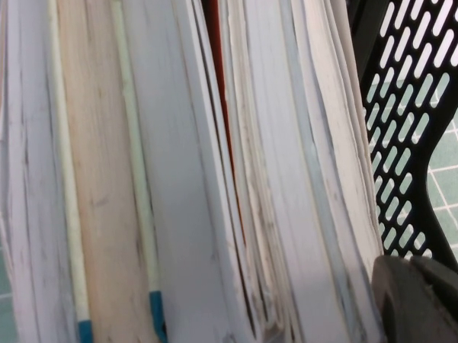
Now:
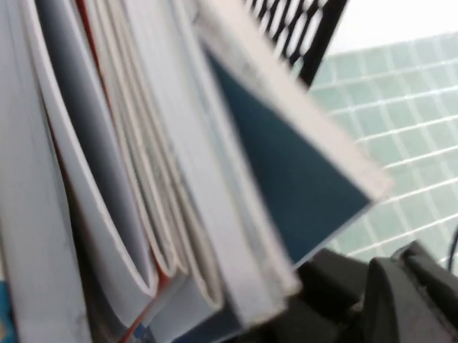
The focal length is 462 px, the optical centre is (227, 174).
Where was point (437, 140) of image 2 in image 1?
out of view
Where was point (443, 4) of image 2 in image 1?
out of view
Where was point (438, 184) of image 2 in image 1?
out of view
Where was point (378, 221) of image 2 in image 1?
out of view
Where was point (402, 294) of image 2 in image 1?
on the gripper
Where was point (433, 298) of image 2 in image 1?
on the gripper
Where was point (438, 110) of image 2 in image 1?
out of view
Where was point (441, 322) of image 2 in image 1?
on the gripper
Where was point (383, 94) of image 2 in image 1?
out of view
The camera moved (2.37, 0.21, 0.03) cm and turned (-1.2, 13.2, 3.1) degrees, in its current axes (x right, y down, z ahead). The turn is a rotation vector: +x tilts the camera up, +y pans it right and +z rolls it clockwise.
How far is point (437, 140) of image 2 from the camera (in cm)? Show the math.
Same point in image 1: out of view, so can't triangulate
Depth ≈ 65.5 cm
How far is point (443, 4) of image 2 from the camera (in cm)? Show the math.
Same point in image 1: out of view, so can't triangulate
Depth ≈ 67.1 cm
